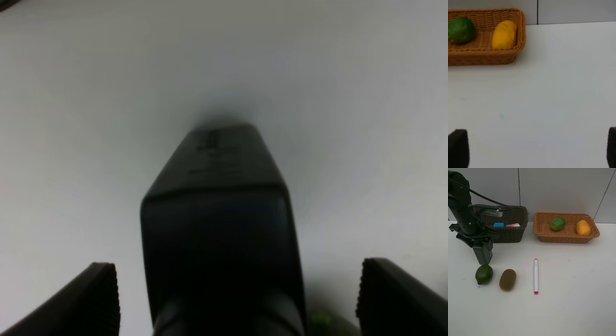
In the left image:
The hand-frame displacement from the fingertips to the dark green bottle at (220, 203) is 0.005 m left, 0.035 m up and 0.023 m back.
